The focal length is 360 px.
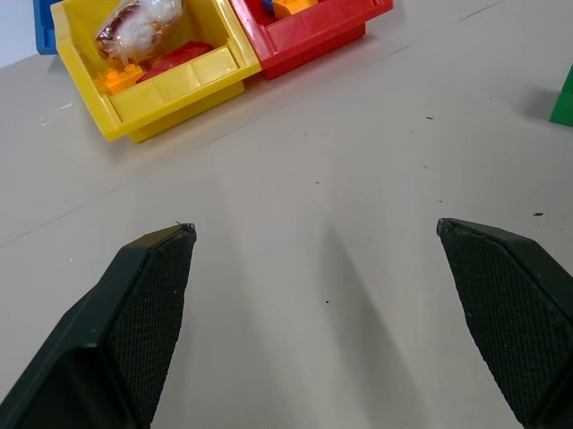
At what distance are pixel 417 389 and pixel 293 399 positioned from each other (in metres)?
0.045

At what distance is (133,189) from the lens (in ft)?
0.812

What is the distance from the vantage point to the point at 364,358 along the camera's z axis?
13.7 centimetres

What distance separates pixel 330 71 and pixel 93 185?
0.207 m

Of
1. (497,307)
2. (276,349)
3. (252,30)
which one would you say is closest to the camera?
(497,307)

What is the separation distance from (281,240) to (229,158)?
0.093 meters

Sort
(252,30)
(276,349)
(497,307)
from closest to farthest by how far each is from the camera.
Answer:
1. (497,307)
2. (276,349)
3. (252,30)

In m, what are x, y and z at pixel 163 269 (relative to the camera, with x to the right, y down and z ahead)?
(-0.027, 0.012, 0.077)

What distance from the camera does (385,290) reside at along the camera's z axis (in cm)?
15.3

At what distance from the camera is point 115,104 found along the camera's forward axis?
0.231 meters

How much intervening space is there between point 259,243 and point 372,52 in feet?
0.692

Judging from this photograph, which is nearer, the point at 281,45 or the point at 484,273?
the point at 484,273

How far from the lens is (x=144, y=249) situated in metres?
0.074

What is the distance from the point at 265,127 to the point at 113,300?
22.1cm

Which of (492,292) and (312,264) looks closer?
(492,292)

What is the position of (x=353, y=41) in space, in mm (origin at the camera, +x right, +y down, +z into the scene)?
(60, -157, 315)

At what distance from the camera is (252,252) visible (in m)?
0.183

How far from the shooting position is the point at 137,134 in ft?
0.868

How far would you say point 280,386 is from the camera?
13.5 centimetres

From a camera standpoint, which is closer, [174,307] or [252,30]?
[174,307]

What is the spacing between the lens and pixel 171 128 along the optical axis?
0.922 feet

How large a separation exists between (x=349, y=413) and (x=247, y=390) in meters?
0.039

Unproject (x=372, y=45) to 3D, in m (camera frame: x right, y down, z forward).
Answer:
(0.075, -0.150, 0.307)
